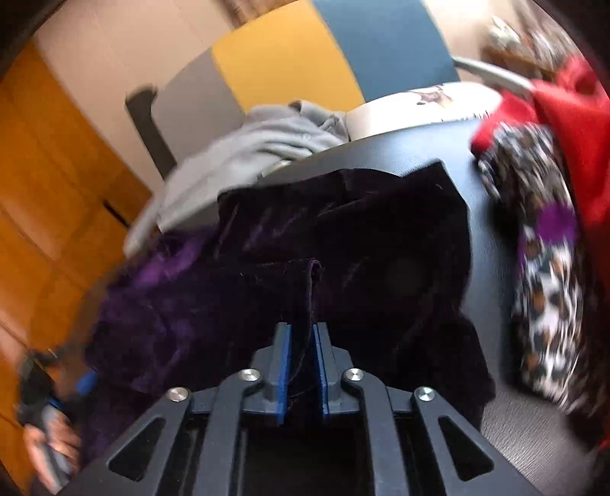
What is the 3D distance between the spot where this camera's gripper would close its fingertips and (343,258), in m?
0.055

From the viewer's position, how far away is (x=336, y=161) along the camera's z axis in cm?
25.2

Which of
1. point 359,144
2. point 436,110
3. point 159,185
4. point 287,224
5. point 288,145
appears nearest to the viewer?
point 287,224

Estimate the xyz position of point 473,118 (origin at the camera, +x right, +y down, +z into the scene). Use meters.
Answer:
(0.222, -0.190, 0.193)

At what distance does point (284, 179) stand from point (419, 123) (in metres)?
0.357

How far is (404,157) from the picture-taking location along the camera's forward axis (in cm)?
20.4

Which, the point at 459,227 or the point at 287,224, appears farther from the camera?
the point at 287,224

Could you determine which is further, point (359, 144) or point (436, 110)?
point (436, 110)

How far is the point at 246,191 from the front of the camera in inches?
8.39

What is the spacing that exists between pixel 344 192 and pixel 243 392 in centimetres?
16.2

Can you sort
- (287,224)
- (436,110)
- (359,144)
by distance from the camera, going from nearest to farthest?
(287,224) → (359,144) → (436,110)

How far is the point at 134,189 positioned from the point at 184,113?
0.707m

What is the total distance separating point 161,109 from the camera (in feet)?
2.243

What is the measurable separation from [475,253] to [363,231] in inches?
3.06

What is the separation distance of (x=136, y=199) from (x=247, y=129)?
973mm

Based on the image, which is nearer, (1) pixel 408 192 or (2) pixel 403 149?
(1) pixel 408 192

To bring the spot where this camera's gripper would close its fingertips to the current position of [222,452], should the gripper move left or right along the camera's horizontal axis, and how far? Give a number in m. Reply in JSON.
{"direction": "left", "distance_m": 0.021}

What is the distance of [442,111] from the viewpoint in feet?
1.189

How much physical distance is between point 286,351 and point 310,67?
79.6 centimetres

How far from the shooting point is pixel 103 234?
866 millimetres

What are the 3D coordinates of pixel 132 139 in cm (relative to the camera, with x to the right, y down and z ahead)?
(-98.0, -73.8, 95.3)

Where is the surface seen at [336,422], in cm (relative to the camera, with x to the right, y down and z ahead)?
(1.2, 5.1, 6.4)

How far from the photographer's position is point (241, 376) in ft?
0.253

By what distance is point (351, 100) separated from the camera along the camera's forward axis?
1.978 ft

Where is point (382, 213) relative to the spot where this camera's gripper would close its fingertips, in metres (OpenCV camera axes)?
(0.052, -0.071, 0.014)

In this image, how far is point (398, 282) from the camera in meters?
0.128

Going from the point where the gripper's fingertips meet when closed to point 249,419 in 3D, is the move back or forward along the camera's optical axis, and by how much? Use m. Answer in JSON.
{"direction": "back", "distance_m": 0.066}
